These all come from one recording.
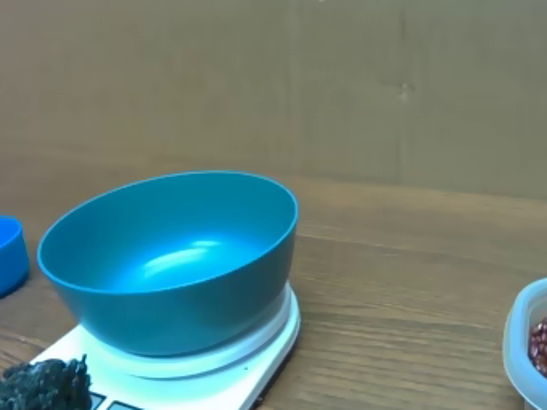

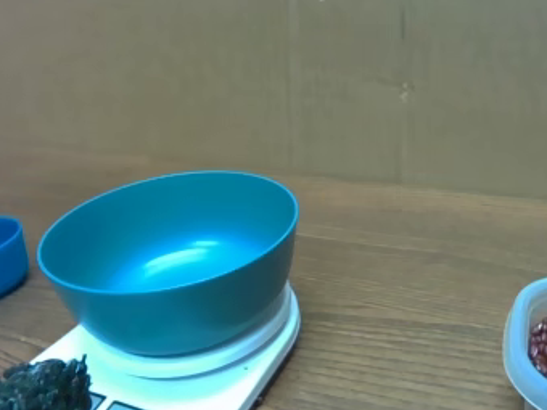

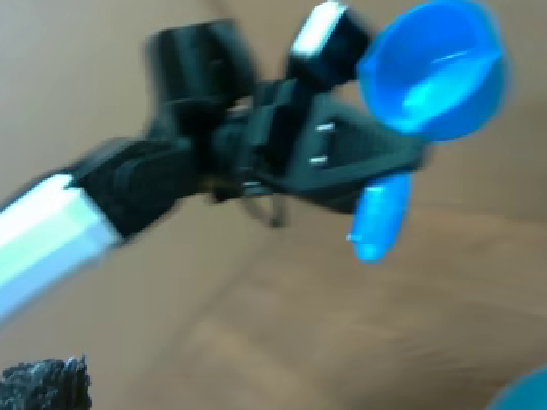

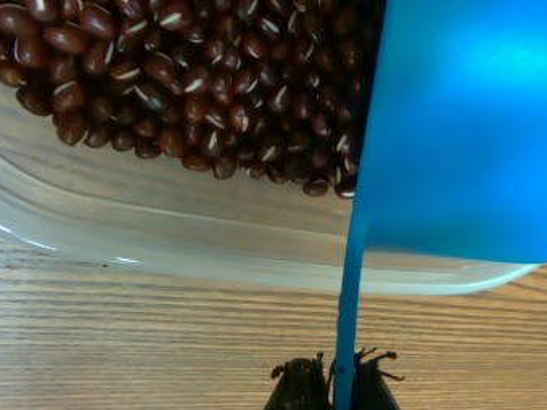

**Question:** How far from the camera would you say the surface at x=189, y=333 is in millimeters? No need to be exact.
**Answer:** approx. 223 millimeters

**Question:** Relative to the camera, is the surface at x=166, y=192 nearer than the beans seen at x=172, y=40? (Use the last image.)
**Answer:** no

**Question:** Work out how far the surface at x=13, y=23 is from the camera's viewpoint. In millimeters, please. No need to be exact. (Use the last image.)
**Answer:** approx. 107 millimeters

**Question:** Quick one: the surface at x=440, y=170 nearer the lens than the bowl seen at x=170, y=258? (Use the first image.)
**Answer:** no

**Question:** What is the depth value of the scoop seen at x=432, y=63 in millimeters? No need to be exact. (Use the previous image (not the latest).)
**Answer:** approx. 330 millimeters

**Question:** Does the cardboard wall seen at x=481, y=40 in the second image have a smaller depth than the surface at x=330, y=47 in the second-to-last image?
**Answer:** no

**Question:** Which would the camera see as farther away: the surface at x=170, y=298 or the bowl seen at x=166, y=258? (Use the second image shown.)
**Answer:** the bowl seen at x=166, y=258

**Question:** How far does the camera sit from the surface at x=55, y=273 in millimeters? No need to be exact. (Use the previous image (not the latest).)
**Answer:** approx. 361 millimeters

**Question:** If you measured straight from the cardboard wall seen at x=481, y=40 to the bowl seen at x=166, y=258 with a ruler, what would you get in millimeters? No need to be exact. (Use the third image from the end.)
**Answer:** approx. 394 millimeters

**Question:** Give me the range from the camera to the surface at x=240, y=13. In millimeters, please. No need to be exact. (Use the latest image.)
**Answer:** approx. 115 millimeters

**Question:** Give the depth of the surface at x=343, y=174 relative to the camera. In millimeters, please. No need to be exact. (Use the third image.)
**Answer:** approx. 301 millimeters

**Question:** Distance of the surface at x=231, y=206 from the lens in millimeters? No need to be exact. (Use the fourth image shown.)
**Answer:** approx. 194 millimeters

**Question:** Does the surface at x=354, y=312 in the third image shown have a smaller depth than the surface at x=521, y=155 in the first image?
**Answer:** no

